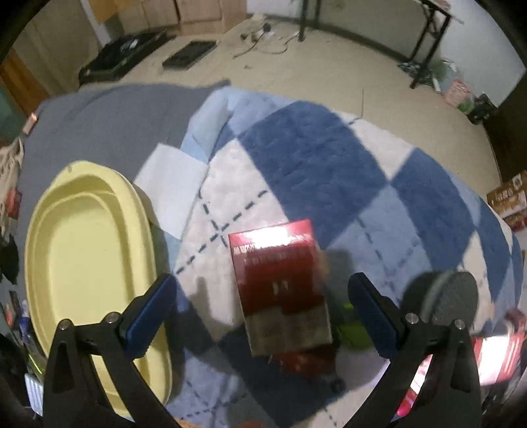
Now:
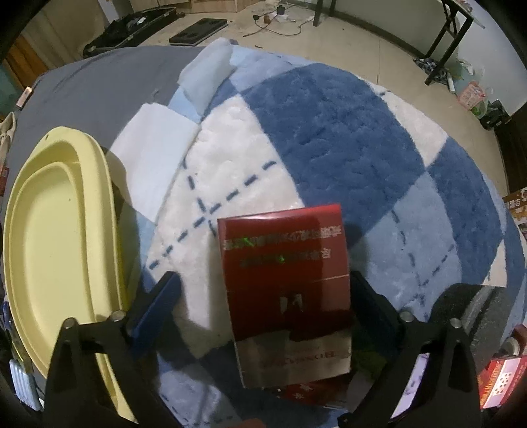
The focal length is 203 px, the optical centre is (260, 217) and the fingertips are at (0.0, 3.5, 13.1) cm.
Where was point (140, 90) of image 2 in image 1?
[152, 130]
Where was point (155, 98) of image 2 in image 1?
[168, 141]
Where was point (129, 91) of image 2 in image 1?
[142, 129]
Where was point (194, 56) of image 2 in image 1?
[198, 103]
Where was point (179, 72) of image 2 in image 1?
[187, 120]
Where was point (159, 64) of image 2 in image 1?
[165, 105]
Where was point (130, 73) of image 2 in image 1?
[140, 112]
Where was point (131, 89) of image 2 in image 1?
[143, 127]
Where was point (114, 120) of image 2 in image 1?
[132, 156]
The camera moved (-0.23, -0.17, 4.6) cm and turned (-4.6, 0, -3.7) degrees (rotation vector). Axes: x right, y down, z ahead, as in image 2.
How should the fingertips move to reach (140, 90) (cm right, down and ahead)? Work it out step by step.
Same point in image 1: (152, 130)
Lens distortion: too large to triangulate
Estimated depth ~ 14.3 cm
Right of the camera ~ -11.8 cm
Down from the camera ~ -12.3 cm
From the fingertips = (right, down, depth) - fingertips = (-11.8, -12.3, 14.3) - (0.0, 3.5, 13.1) = (-11.8, -15.8, 1.2) cm
If I closed now, would that point be between the fingertips? no
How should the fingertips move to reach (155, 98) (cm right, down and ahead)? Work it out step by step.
Same point in image 1: (168, 141)
Lens distortion: too large to triangulate
Estimated depth ~ 13.7 cm
Right of the camera ~ -9.1 cm
Down from the camera ~ -10.3 cm
From the fingertips = (right, down, depth) - fingertips = (-9.1, -10.3, 13.7) - (0.0, 3.5, 13.1) = (-9.1, -13.8, 0.6) cm
If I closed now, would that point be between the fingertips? no
